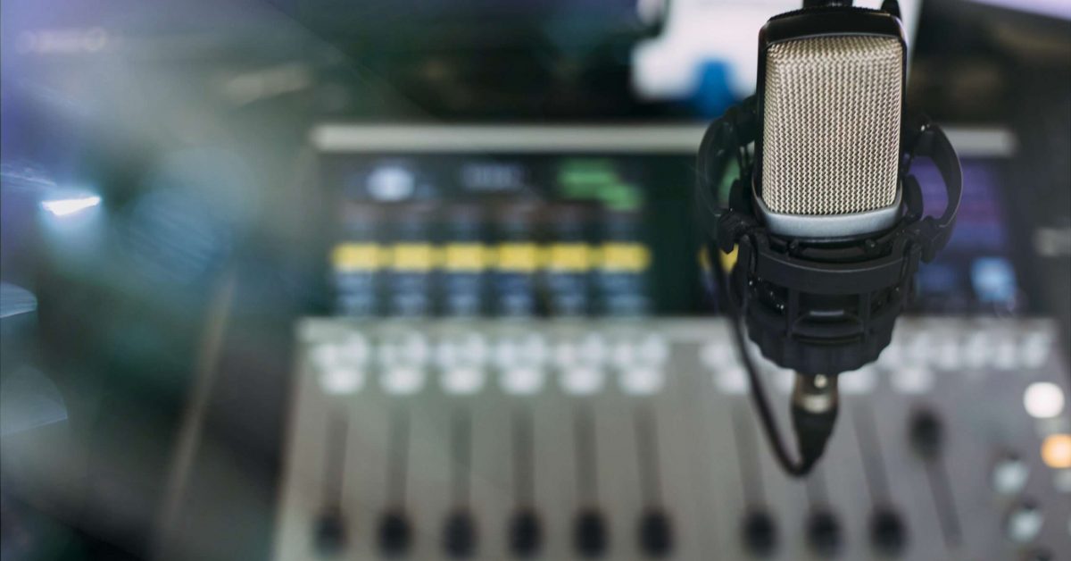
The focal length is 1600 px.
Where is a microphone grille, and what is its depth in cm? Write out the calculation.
Position in the image: (832, 123)
Opposite edges: (817, 213), (845, 36)
Size in the image = √((845 - 817)² + (213 - 36)²) = 179 px
True size ≈ 6.7 cm
Distance from the camera = focal length × true size / size in the image = 1600 × 6.7 / 179 = 59.9 cm
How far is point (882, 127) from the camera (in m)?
0.596
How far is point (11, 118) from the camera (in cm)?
89.0
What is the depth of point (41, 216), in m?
0.882
